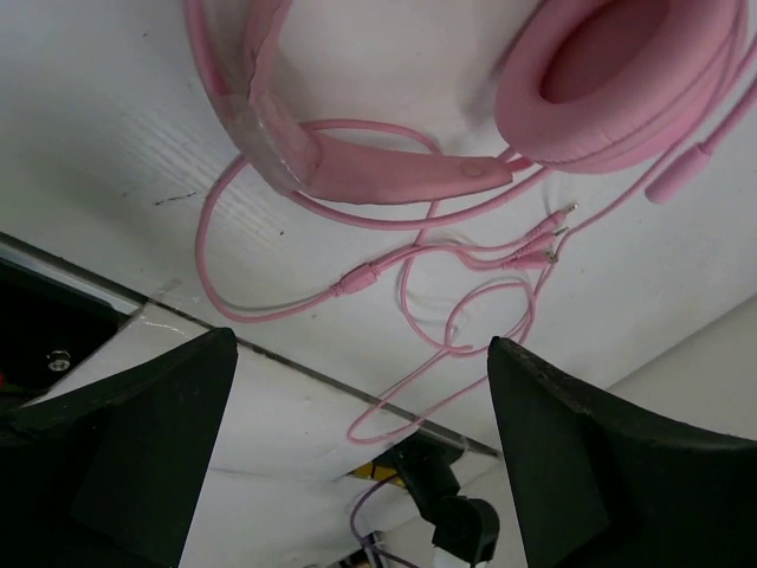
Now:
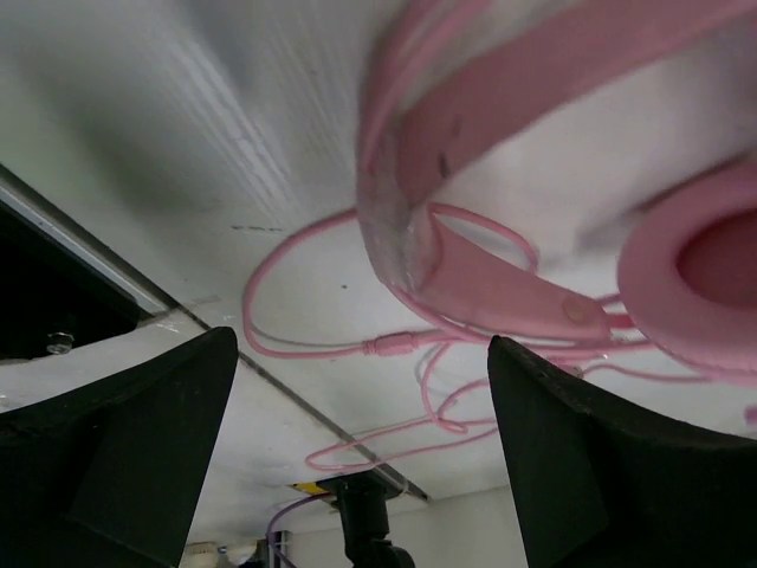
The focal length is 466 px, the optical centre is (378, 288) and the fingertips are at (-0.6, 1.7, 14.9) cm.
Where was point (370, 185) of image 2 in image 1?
[224, 105]
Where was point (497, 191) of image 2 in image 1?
[362, 90]
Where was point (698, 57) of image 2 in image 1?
out of view
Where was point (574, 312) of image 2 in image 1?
[471, 170]
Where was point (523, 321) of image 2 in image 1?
[423, 187]
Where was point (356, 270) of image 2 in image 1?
[282, 212]
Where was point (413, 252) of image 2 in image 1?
[277, 145]
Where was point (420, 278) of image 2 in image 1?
[303, 172]
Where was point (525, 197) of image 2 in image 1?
[391, 88]
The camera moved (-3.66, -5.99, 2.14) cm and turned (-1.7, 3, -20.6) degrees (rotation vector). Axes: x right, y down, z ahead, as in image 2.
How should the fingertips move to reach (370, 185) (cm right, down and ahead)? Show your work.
Same point in image 1: (224, 105)
Lens distortion: small
Corrected for the turn = (224, 105) rotated by (1.7, -3, 20.6) degrees = (274, 38)
Parallax in y = 38 - 185 = -147 px
Pixels from centre = 38 - 288 = -250 px
Depth = (focal length × move down - pixels from centre × move ahead) / parallax = (466 × (-5.99) - (-250) × 2.14) / (-147) = (-2791.34 - (-535)) / (-147) = -2256.34 / (-147) = 15.3 cm
Right of the camera = (x - centre x) × depth / focal length = (370 - 378) × 15.3 / 466 = -0.3 cm
Down from the camera = (y - centre y) × depth / focal length = (185 - 288) × 15.3 / 466 = -3.4 cm
From the fingertips = (right, down, depth) - fingertips = (-0.3, -3.4, 15.3) - (-0.6, 1.7, 14.9) = (0.3, -5.1, 0.4) cm
Would the fingertips close on that exact spot? no
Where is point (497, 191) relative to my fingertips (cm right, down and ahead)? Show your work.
Same point in image 1: (362, 90)
Lens distortion: small
Corrected for the turn = (362, 90) rotated by (1.7, -3, 20.6) degrees = (412, 77)
Parallax in y = 77 - 191 = -114 px
Pixels from centre = 77 - 288 = -211 px
Depth = (focal length × move down - pixels from centre × move ahead) / parallax = (466 × (-5.99) - (-211) × 2.14) / (-114) = (-2791.34 - (-451.54)) / (-114) = -2339.8 / (-114) = 20.5 cm
Right of the camera = (x - centre x) × depth / focal length = (497 - 378) × 20.5 / 466 = 5.2 cm
Down from the camera = (y - centre y) × depth / focal length = (191 - 288) × 20.5 / 466 = -4.3 cm
From the fingertips = (right, down, depth) - fingertips = (5.2, -4.3, 20.5) - (-0.6, 1.7, 14.9) = (5.8, -6.0, 5.6) cm
Would the fingertips close on that exact spot? no
